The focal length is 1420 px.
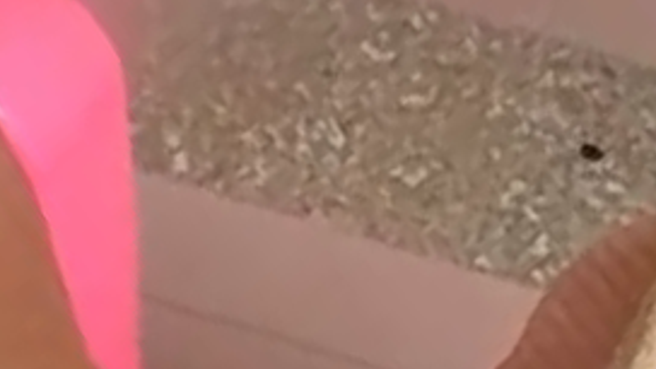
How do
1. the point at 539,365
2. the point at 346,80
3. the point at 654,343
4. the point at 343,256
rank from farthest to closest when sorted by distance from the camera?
1. the point at 346,80
2. the point at 343,256
3. the point at 539,365
4. the point at 654,343

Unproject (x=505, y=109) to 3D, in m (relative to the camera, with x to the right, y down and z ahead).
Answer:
(0.138, -0.058, 1.101)

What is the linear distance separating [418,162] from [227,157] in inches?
5.51

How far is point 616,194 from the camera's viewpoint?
1060 mm

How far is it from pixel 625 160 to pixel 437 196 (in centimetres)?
16.0

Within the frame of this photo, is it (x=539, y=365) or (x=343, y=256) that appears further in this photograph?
(x=343, y=256)

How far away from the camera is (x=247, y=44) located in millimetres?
1129

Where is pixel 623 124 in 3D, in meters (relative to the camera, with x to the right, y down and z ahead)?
(0.233, -0.048, 1.106)

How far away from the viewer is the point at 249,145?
40.91 inches

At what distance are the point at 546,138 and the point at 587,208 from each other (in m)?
0.071

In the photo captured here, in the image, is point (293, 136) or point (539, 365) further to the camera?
point (293, 136)

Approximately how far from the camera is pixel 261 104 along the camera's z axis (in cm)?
106.4

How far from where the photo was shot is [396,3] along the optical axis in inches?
46.01

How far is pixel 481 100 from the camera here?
1.105m

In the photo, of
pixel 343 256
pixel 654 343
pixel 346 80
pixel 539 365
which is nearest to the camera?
pixel 654 343

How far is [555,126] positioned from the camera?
3.581 ft

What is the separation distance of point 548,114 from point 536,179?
2.57 inches

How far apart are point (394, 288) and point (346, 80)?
20.0 centimetres

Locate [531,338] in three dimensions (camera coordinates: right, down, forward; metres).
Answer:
(0.065, 0.049, 0.446)

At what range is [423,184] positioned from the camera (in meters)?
1.033

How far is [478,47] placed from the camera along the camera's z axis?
3.676 ft

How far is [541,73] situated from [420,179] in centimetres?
15.3
